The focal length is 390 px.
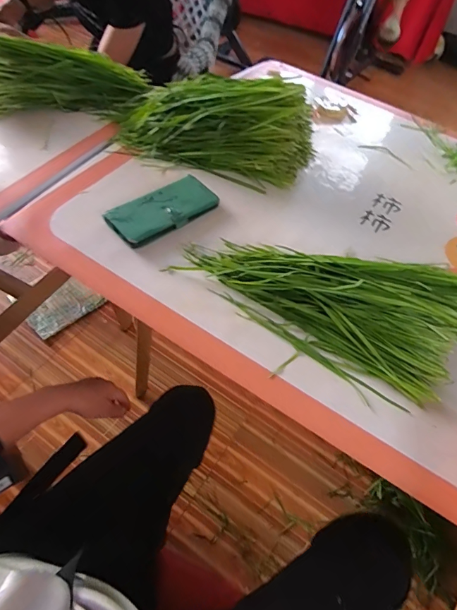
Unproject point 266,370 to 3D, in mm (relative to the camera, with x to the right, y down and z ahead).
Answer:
(45, 77, 464)

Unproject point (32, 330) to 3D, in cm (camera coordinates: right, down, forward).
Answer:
(-61.1, 7.8, 122.5)

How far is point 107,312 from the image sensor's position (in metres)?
1.312

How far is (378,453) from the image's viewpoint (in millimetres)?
420

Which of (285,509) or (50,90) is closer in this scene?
(50,90)

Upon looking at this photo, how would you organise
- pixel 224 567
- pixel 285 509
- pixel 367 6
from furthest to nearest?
pixel 367 6 > pixel 285 509 > pixel 224 567

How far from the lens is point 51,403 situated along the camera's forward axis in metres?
0.518

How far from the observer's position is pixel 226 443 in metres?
1.108

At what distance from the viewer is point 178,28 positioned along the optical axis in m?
1.407

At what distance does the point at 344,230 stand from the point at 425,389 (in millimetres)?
274

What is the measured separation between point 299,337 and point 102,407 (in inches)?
12.09

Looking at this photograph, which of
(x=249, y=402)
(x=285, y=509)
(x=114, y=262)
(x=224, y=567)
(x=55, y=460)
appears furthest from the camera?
(x=249, y=402)

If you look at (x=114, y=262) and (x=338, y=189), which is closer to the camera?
(x=114, y=262)

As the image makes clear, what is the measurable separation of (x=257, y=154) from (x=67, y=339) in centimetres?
90.4

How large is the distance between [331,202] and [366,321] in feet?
0.850

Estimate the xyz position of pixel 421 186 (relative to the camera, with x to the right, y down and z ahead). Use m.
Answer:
(0.349, -0.215, 0.711)

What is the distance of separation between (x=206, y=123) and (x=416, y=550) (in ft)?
3.682

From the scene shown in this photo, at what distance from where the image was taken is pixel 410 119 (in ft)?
2.841

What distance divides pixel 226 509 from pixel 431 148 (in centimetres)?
96.4

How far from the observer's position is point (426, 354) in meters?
0.466

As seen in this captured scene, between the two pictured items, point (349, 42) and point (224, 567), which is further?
point (349, 42)

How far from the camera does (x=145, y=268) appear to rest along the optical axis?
0.529 meters

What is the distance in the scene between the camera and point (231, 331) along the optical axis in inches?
19.21
